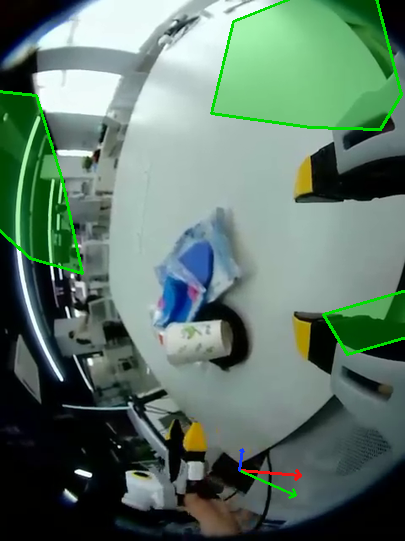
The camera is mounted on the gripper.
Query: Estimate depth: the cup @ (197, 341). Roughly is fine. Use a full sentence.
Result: Measured from the camera, the cup @ (197, 341) is 214 millimetres away.
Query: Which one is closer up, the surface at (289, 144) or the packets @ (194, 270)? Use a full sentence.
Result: Measured from the camera, the closer of the surface at (289, 144) and the packets @ (194, 270) is the surface at (289, 144).
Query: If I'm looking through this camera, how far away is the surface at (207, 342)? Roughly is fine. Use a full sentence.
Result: The surface at (207, 342) has a depth from the camera of 212 millimetres.
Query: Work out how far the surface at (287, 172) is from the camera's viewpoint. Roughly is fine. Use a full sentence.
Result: The photo places the surface at (287, 172) at a depth of 173 millimetres.
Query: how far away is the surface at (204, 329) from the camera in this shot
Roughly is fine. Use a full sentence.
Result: From the viewpoint of this photo, the surface at (204, 329) is 224 millimetres away.
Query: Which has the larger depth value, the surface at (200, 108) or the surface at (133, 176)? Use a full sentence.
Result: Measured from the camera, the farther of the surface at (200, 108) and the surface at (133, 176) is the surface at (133, 176).
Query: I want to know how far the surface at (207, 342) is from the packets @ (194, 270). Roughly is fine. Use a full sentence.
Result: Going straight from the surface at (207, 342) to the packets @ (194, 270) covers 122 millimetres.
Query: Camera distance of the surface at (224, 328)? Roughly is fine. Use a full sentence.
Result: The estimated depth of the surface at (224, 328) from the camera is 230 millimetres.
